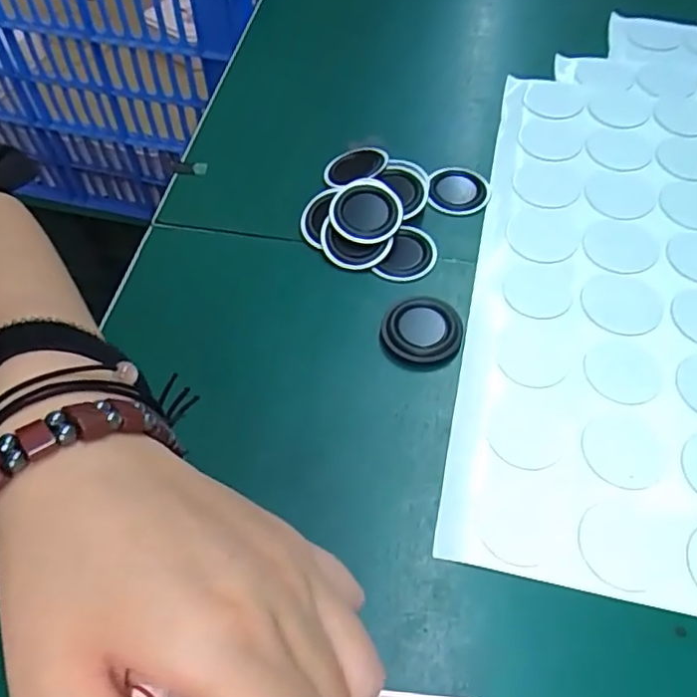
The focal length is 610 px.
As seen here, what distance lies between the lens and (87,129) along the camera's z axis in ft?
2.34

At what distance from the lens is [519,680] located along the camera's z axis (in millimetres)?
220

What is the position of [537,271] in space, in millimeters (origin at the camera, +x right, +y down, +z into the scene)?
(99, -40, 321)

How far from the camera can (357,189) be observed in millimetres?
337

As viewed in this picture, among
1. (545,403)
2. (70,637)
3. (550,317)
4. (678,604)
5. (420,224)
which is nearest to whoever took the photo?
(70,637)

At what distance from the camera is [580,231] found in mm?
332

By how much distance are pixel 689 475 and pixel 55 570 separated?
0.788ft

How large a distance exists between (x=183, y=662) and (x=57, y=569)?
38 mm

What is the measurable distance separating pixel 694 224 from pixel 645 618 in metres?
0.21

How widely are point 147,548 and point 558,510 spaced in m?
0.17

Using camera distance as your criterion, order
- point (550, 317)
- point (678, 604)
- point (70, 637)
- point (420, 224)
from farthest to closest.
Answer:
point (420, 224) > point (550, 317) > point (678, 604) > point (70, 637)

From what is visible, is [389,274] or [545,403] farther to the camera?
[389,274]

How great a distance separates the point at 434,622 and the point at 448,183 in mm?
236

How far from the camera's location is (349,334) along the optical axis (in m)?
0.31

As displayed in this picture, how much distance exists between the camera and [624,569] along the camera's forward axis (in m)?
0.24

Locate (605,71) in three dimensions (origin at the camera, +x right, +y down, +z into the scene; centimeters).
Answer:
(16.9, -18.2, 40.2)

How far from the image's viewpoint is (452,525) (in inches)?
9.89

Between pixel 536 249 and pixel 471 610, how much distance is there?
0.19 metres

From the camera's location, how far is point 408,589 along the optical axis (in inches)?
9.44

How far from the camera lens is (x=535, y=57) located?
412 mm

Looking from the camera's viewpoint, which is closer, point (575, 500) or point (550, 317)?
point (575, 500)

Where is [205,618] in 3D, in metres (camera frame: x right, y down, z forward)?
(-0.032, 0.061, 0.139)
